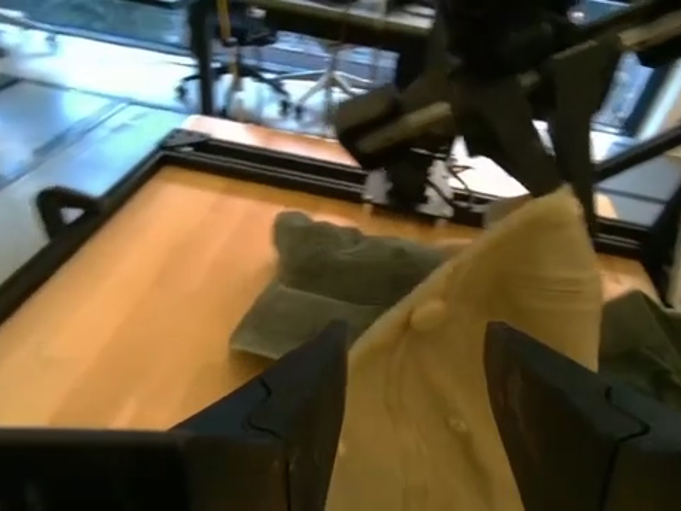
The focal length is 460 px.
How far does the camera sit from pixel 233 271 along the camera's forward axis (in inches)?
21.14

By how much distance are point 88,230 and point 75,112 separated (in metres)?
2.563

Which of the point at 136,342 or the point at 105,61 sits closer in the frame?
the point at 136,342

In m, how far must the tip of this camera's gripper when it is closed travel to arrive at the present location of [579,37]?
0.177

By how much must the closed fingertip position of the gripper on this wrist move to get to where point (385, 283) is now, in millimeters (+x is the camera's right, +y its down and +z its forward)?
(27, 6, 328)

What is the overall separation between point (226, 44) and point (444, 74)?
247.8 centimetres

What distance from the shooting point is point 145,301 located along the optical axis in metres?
0.487

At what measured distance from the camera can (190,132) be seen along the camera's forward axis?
0.739m

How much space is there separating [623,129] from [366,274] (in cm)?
329.5

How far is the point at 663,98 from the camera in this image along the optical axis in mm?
2693

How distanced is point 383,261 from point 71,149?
2.423 m

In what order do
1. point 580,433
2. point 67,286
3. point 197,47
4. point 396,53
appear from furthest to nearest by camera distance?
point 197,47, point 396,53, point 67,286, point 580,433

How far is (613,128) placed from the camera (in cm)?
302.3

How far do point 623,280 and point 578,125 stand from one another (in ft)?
1.708

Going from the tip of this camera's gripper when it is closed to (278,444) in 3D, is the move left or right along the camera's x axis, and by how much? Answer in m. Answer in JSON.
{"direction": "left", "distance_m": 0.024}

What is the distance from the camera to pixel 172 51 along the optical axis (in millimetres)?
3525

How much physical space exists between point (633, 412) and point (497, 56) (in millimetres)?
186

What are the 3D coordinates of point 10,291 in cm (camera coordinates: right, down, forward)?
(-31.8, 3.5, 45.7)

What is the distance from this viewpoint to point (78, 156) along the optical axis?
231.7cm

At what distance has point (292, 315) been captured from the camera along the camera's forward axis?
1.345 ft

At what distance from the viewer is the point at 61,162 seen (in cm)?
225.1

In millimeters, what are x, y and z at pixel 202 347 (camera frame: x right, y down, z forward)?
(-134, 89, 453)

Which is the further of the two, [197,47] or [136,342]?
[197,47]

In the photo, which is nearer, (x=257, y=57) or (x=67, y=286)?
(x=67, y=286)

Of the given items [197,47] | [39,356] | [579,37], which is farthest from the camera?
[197,47]

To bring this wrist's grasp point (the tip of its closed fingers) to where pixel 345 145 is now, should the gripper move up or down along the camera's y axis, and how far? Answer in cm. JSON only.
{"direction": "up", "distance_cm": 7.5}

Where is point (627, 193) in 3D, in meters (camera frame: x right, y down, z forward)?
(1.666, -0.358, 2.559)
